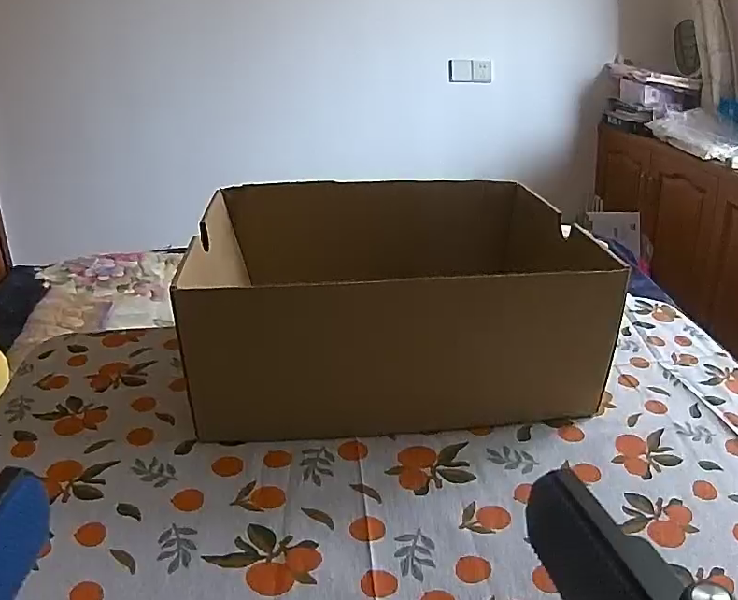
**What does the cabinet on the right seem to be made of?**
The cabinet seems to be made of wood.

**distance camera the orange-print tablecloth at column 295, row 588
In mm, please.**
280 mm.

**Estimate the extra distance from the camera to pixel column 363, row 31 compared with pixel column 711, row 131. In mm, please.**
265 mm.

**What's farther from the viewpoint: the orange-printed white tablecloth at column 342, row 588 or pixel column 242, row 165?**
Pixel column 242, row 165.

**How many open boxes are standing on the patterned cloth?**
There is one open box on the cloth.

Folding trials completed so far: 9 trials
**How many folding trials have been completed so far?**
9 trials

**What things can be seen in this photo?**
There is an open box, a fruit-print cloth, a floral fabric, a wall with a switch and socket, a cluttered cabinet, and parts of a gripper.

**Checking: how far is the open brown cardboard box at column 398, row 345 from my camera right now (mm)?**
366 mm.

